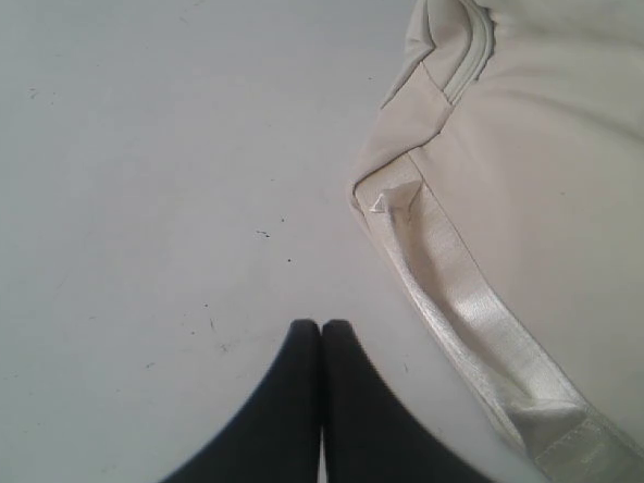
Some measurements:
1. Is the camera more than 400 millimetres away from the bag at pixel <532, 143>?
No
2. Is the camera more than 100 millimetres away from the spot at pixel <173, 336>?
Yes
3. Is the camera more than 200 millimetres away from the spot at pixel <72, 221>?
Yes
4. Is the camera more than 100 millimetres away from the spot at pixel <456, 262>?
Yes
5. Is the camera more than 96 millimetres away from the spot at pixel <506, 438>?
Yes
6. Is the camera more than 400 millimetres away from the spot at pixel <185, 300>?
No
